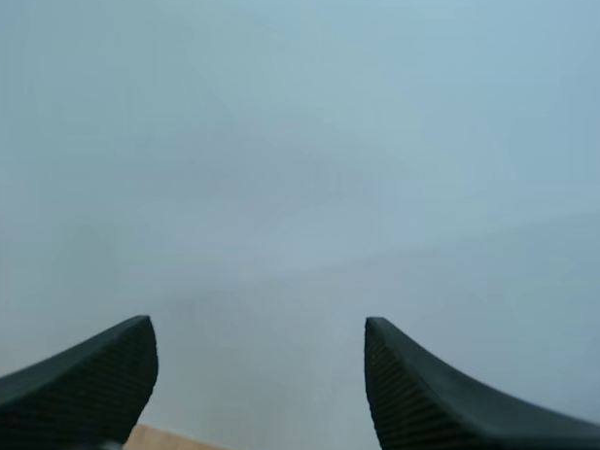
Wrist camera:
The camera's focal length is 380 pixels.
Looking through the camera, the spot at [221, 400] is about 41.9 centimetres away.
Relative to the spot at [502, 11], the spot at [191, 192] is further back by 8.8 centimetres.
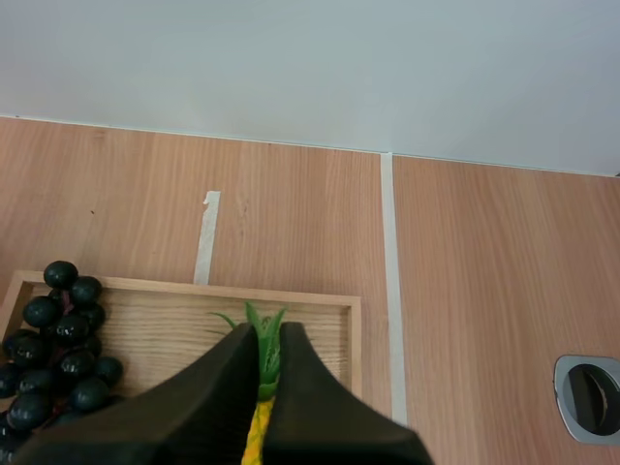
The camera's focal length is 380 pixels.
Looking through the camera, the spot at [168, 60] is about 28.1 centimetres away.
